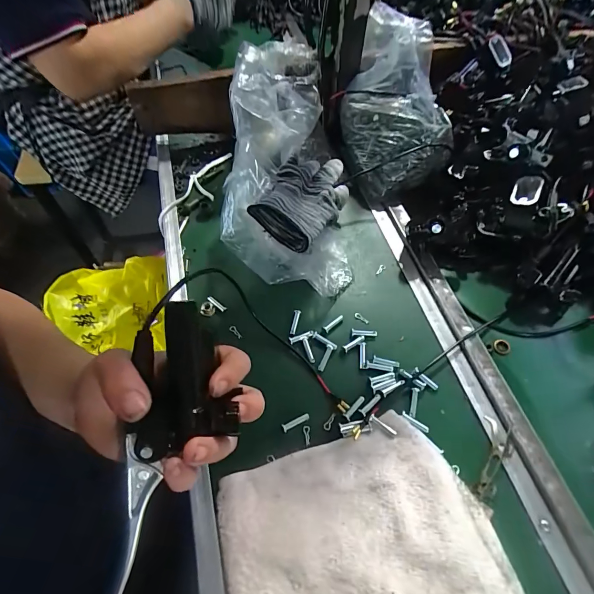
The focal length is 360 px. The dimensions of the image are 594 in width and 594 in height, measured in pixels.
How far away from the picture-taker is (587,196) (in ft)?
1.390

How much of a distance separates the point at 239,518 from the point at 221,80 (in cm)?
50.1

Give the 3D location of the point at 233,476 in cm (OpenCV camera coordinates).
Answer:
(-5.3, 15.1, 30.4)

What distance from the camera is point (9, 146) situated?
136.1 centimetres

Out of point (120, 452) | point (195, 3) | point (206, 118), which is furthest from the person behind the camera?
point (195, 3)

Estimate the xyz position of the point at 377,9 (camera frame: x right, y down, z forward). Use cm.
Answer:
(11.2, -39.9, 50.3)

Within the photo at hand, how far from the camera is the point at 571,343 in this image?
1.290ft

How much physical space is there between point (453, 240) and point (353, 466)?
0.275 metres

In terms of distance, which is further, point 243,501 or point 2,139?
point 2,139

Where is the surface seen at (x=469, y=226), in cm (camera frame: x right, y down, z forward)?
(20.5, -8.4, 42.9)

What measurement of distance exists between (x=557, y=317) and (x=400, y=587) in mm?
314

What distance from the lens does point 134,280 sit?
750 mm

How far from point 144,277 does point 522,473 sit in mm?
700

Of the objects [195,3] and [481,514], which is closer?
[481,514]

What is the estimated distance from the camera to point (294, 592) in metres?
0.259

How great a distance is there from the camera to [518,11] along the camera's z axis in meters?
0.582

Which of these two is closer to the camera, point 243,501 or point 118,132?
point 243,501

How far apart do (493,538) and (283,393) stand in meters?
0.204

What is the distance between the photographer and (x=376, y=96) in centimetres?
47.6

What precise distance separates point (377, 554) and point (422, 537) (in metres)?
0.036

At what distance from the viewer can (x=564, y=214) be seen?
0.427 metres

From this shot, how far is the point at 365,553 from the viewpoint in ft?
0.895

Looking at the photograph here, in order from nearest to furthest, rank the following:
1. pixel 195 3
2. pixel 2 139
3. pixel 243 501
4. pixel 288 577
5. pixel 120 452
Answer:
1. pixel 120 452
2. pixel 288 577
3. pixel 243 501
4. pixel 195 3
5. pixel 2 139
